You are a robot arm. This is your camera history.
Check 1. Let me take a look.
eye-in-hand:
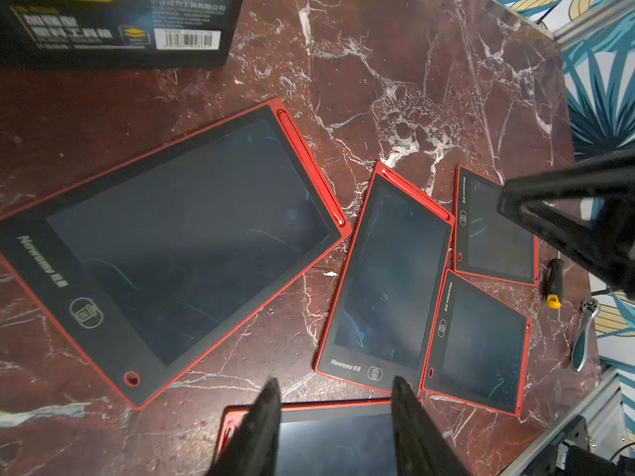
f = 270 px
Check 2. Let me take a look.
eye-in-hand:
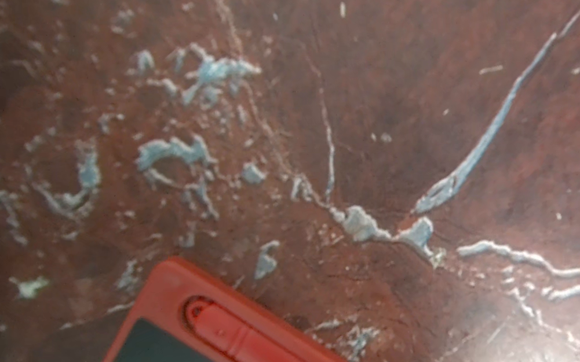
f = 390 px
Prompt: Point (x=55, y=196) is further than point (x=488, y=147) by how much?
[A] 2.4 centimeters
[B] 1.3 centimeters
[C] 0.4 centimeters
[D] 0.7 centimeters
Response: A

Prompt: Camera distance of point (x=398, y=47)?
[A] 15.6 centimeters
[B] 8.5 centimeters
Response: B

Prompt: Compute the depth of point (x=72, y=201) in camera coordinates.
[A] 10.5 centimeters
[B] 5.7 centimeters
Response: A

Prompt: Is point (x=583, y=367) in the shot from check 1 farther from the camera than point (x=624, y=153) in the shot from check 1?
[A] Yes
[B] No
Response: A

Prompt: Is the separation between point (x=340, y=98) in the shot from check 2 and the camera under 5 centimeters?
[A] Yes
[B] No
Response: B

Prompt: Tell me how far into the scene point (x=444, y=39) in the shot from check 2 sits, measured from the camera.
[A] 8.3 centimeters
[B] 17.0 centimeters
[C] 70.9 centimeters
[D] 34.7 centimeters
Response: A

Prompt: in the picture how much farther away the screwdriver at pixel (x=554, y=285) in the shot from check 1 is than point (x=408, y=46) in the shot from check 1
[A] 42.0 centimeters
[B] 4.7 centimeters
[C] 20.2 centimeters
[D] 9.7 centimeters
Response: D

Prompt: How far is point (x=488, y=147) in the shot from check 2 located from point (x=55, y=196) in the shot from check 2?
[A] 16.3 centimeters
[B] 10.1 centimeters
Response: B

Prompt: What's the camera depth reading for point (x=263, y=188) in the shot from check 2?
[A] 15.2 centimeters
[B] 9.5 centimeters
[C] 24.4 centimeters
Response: B

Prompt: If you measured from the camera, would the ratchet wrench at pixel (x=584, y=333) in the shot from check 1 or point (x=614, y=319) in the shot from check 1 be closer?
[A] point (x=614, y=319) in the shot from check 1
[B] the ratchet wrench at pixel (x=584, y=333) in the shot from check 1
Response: B

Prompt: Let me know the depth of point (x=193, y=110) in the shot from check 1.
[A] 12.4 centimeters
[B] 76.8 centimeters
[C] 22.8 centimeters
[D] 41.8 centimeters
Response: C

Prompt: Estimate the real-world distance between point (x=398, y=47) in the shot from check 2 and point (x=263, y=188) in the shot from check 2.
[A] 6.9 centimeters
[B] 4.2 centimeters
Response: B

